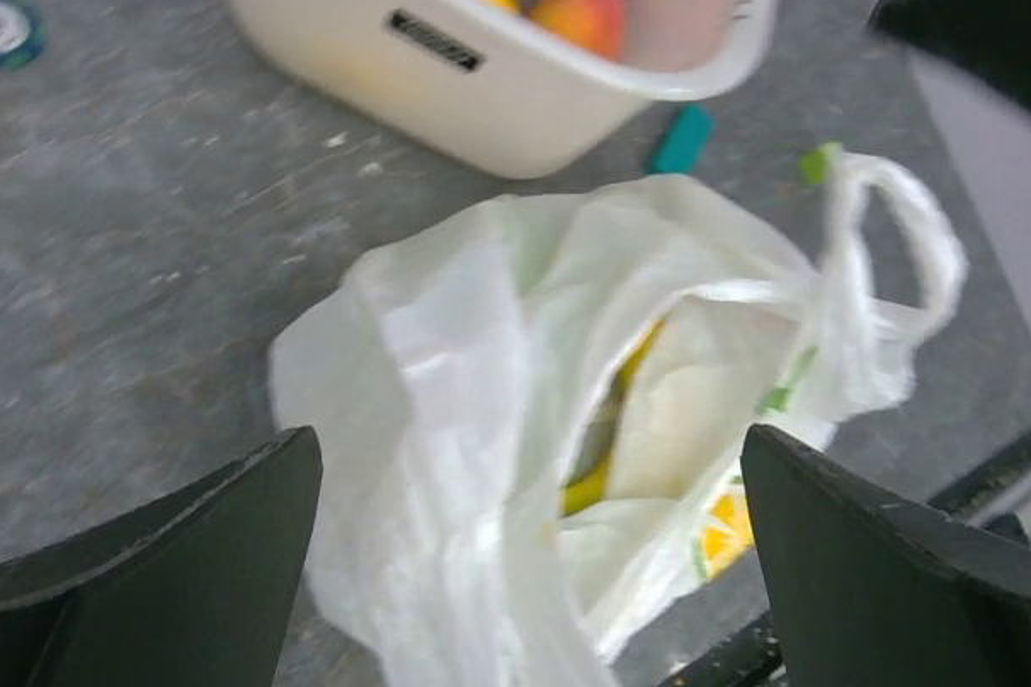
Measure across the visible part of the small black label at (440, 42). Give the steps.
Physical size ≈ 4.4 cm
Edge pixels: (390, 15), (478, 64)
Apparent size = √((478 − 390)² + (64 − 15)²) = 101 px
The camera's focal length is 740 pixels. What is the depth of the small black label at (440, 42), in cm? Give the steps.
Depth = focal length × physical size ÷ apparent size = 740 × 4.4 ÷ 101 = 32.2 cm
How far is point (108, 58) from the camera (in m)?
0.364
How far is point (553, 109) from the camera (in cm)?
36.3
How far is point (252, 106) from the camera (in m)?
0.393
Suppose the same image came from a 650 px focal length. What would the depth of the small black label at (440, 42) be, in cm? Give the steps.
Depth = focal length × physical size ÷ apparent size = 650 × 4.4 ÷ 101 = 28.3 cm
